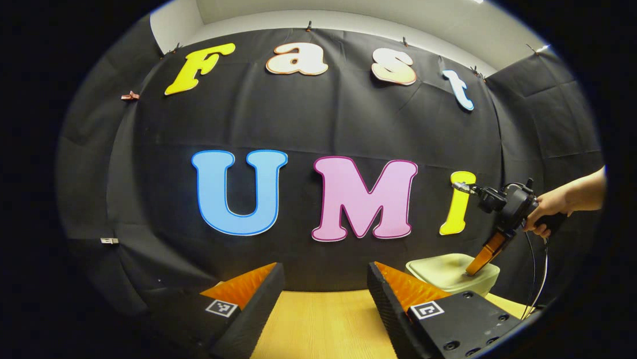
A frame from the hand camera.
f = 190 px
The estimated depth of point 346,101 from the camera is 59.4 cm.
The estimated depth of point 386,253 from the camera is 60.5 cm.
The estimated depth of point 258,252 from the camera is 59.7 cm.
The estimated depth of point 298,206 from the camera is 59.3 cm.
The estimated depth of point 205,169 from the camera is 55.9 cm.
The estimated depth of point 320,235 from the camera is 59.1 cm.
